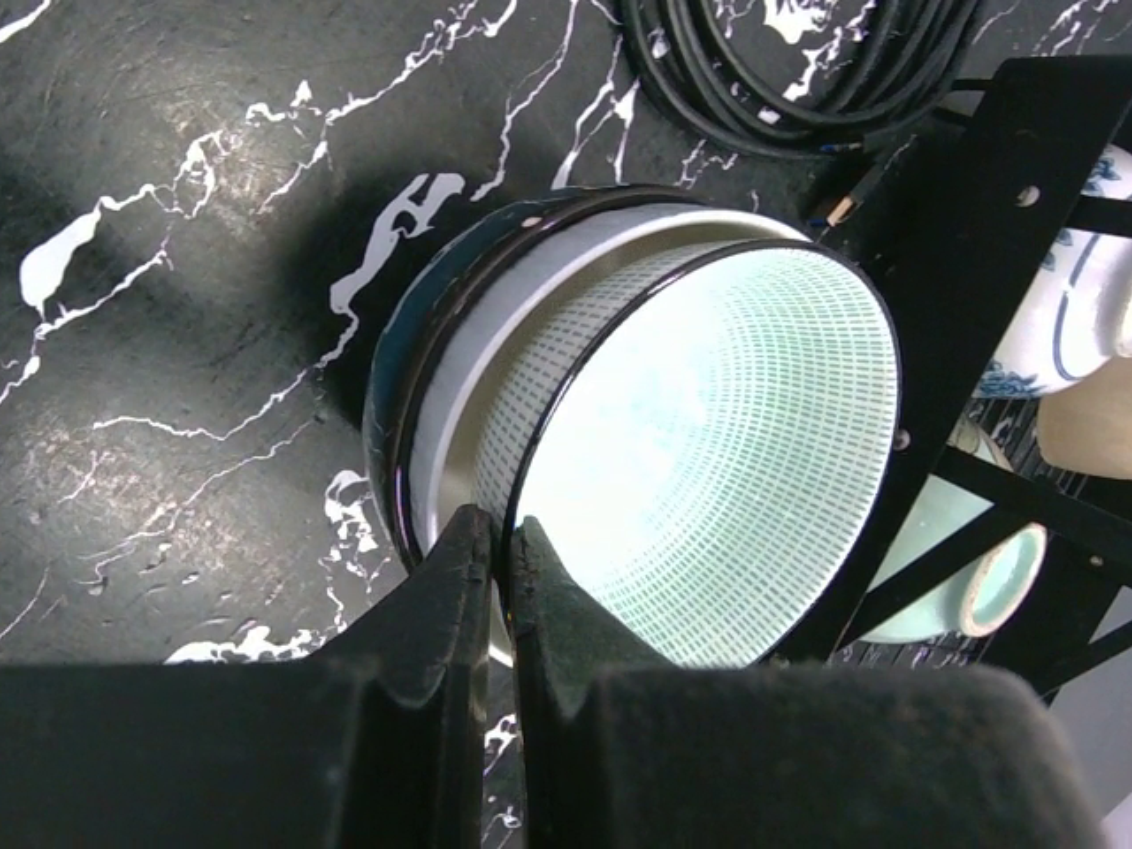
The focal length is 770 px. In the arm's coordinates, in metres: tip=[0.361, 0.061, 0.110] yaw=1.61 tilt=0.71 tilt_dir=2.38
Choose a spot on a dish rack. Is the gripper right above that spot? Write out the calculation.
Dish rack: at (1069, 105)
Where the gripper would land: (335, 385)
Offset right in the picture ~ 0.250 m
Offset up in the picture ~ 0.076 m
Picture right, in the arm's axes = (cos(yaw), sin(yaw)) = (cos(1.61), sin(1.61)) = (-0.039, 0.999)
Picture up, in the arm's axes = (-sin(yaw), cos(yaw)) = (-0.999, -0.039)
Move = offset right * picture right + offset up * picture up = 0.250 * (-0.039, 0.999) + 0.076 * (-0.999, -0.039) = (-0.086, 0.247) m
Target = tip + move = (0.361, 0.061) + (-0.086, 0.247) = (0.275, 0.308) m
Distance to move = sqrt((-0.086)**2 + 0.247**2) = 0.262 m
Lined up (within 0.02 m)? 0.262 >= 0.02, so no
